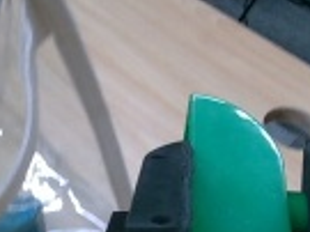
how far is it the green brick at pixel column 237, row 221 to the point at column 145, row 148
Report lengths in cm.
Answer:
28.0 centimetres
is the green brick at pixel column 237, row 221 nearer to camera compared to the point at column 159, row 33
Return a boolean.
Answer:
true
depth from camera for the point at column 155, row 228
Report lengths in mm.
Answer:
71 millimetres
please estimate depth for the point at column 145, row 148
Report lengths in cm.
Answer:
36.9 centimetres
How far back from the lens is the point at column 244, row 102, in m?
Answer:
0.416 metres
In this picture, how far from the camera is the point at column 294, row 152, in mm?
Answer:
378 millimetres
